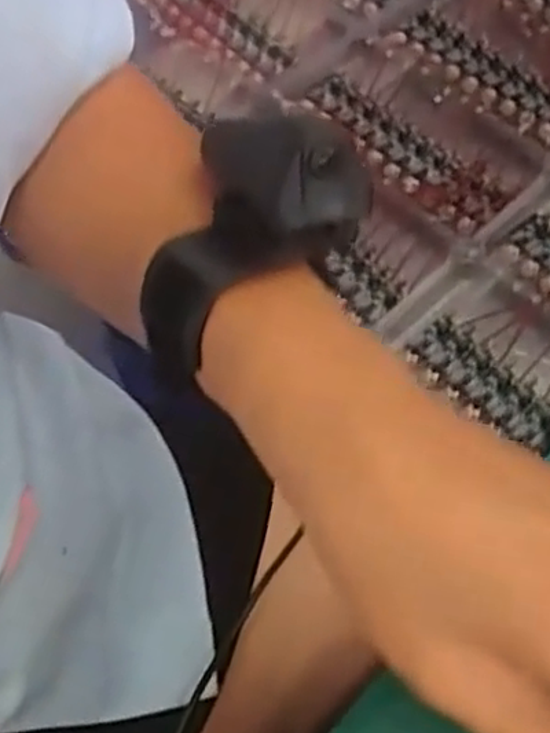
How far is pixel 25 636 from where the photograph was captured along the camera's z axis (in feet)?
1.143

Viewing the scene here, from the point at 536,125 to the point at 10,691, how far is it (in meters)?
0.461

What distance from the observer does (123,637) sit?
40.4cm

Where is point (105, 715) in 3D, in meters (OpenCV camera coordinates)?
(-0.069, 0.145, 0.383)

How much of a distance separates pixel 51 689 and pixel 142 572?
80 millimetres

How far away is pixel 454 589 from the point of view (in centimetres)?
20.7

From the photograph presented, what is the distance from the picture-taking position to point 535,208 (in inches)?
21.78

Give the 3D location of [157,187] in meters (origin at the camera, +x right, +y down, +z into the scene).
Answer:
(-0.040, -0.063, 0.312)

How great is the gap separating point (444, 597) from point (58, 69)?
20.8cm

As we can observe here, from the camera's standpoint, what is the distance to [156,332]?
282mm

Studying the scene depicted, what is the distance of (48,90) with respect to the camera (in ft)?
0.981

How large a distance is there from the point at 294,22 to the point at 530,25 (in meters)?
0.170

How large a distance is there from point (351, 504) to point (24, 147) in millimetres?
175

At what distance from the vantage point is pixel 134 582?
0.422 meters

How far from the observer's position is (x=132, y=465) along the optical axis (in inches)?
17.43

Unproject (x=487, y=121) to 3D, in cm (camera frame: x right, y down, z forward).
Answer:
(14.5, -16.6, 58.6)

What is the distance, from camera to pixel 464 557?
0.206 metres
